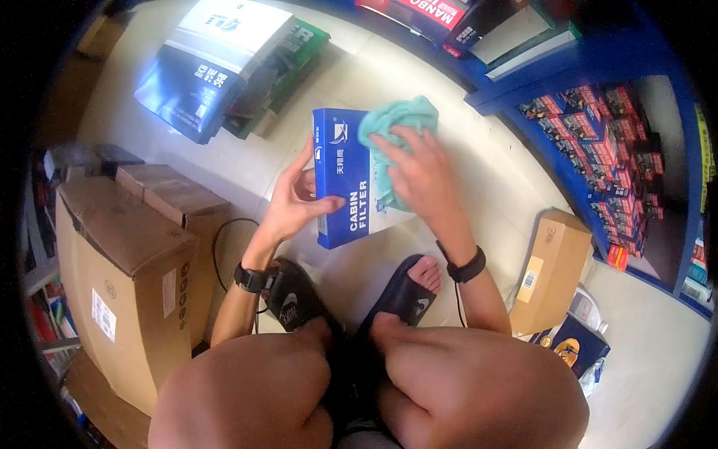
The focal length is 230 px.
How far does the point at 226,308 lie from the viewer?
0.294 meters

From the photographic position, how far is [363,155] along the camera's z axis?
33.7cm

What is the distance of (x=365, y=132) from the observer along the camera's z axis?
308 millimetres

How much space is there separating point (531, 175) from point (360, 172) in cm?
51.4

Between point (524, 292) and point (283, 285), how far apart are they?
0.662m

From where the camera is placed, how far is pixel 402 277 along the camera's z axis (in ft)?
1.686

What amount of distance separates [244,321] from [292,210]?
203 millimetres

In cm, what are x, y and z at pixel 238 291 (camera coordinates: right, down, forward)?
(-19.8, 8.5, 29.3)

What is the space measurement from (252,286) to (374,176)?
0.258 metres

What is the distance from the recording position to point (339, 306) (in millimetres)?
543

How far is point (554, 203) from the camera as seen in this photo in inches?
22.06

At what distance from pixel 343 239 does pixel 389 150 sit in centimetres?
15.6

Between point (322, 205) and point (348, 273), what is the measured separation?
266 millimetres

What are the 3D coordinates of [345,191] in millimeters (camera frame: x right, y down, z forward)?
(-38, -62, 334)

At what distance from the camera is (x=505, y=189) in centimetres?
53.9

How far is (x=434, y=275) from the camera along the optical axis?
1.698 ft

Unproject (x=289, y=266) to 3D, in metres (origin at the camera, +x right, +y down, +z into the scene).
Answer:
(-0.192, 0.077, 0.511)

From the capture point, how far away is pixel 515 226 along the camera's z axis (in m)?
0.568
